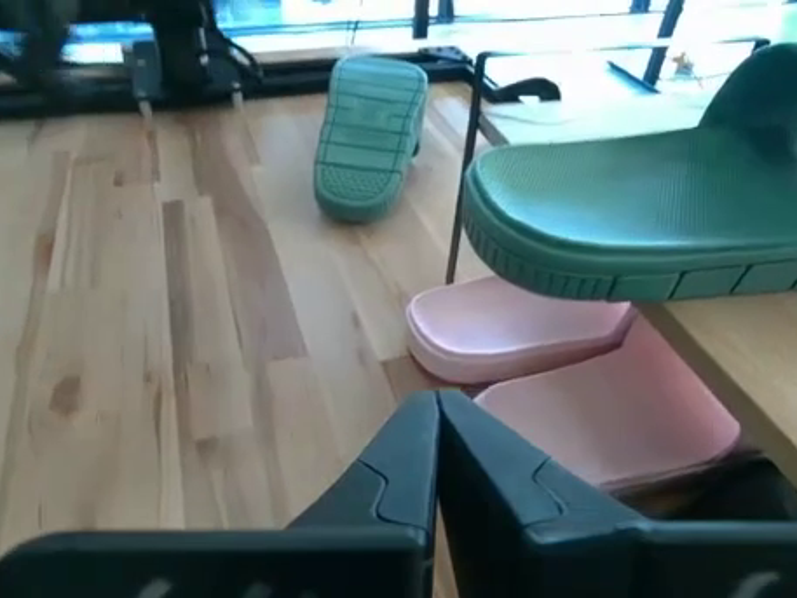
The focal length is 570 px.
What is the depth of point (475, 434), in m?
0.083
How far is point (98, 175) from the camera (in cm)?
55.0
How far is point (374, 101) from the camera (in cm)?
50.8
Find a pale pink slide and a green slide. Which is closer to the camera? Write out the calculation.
Pale pink slide: at (618, 412), depth ≈ 32.4 cm
Green slide: at (379, 86), depth ≈ 51.2 cm
Compare the depths: 32.4 < 51.2
Closer: pale pink slide
